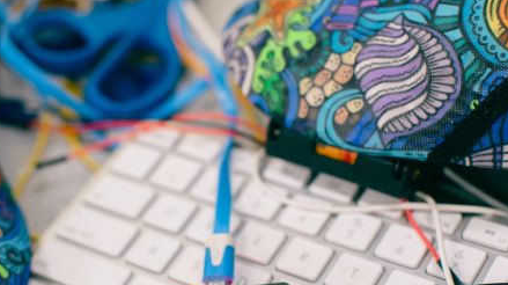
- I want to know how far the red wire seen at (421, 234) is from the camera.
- ~41.8 centimeters
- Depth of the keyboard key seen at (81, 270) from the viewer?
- ~43.5 centimeters
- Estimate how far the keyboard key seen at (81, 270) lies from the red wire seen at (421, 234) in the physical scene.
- ~12.7 centimeters
